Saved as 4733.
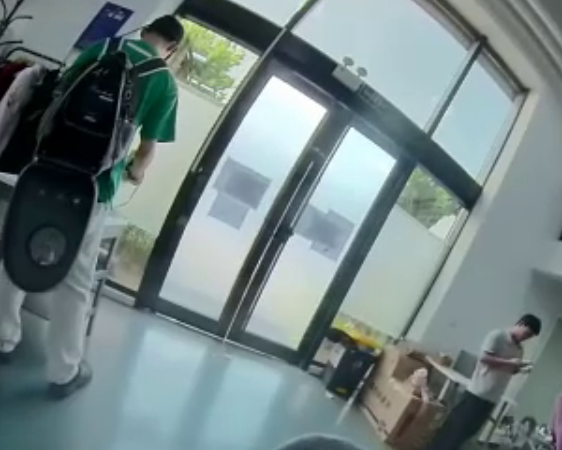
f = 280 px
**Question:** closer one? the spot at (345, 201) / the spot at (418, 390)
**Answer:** the spot at (418, 390)

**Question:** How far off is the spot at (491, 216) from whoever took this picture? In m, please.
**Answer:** 2.57 metres

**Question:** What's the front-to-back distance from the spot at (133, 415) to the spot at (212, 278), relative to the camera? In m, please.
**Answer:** 1.38 metres

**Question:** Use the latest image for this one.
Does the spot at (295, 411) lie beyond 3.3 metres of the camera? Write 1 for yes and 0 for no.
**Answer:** 0

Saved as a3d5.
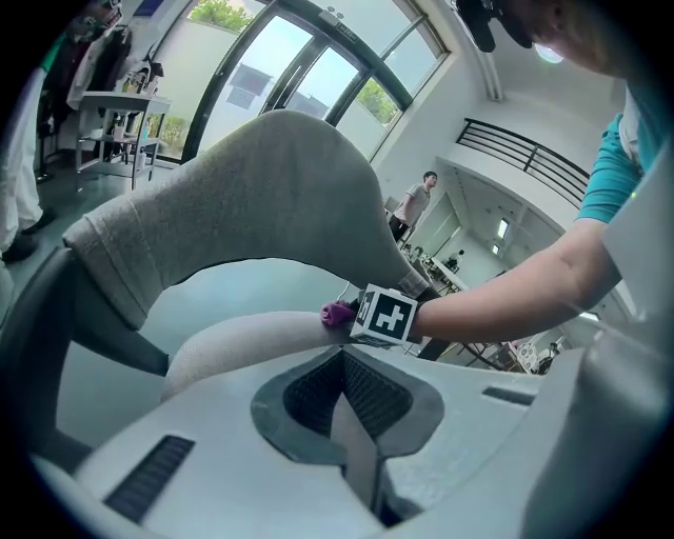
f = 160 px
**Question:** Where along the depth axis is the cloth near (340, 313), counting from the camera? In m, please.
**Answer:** 0.35 metres

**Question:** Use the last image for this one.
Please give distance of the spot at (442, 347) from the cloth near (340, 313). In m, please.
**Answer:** 0.24 metres

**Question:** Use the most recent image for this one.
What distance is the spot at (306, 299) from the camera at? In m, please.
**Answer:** 1.04 metres

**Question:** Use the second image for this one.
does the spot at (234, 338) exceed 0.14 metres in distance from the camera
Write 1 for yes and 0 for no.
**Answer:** 1

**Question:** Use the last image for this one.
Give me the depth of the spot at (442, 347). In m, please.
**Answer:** 0.28 metres

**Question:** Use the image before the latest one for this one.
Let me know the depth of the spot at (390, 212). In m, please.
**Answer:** 2.71 metres

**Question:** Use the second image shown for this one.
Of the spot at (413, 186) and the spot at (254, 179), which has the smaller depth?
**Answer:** the spot at (254, 179)

